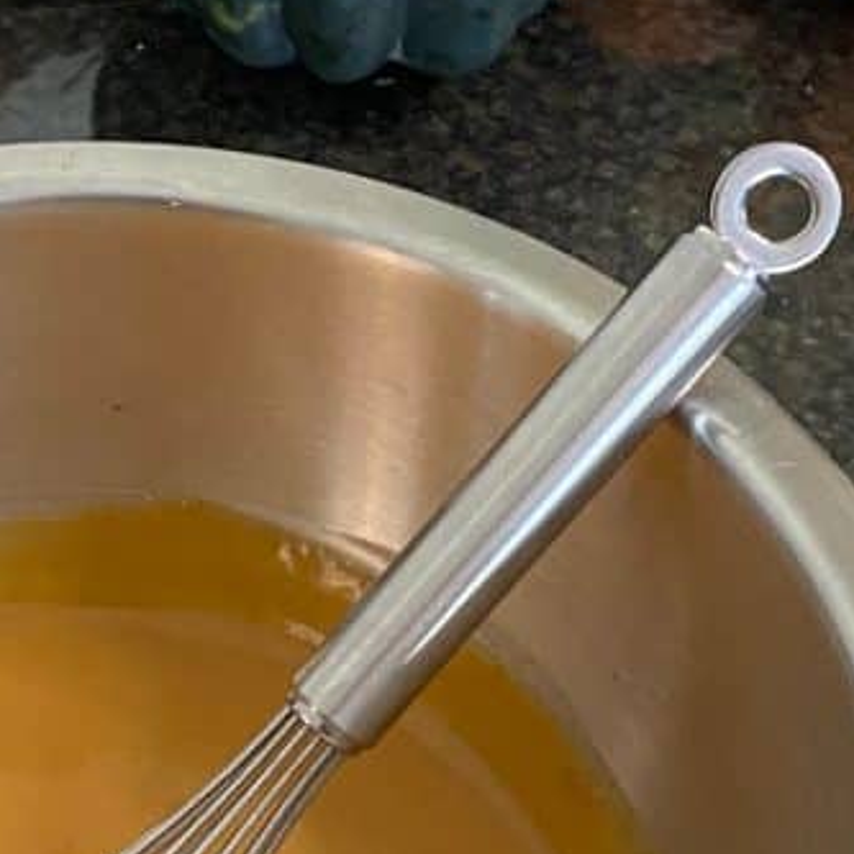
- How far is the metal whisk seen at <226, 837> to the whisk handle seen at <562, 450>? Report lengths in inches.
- 3.5 in
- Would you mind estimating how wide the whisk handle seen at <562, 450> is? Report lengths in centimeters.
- 1.6 cm
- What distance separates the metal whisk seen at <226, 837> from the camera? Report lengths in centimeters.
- 56.2 cm
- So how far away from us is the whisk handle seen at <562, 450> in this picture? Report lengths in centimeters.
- 52.3 cm
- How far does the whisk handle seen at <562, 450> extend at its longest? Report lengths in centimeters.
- 11.3 cm
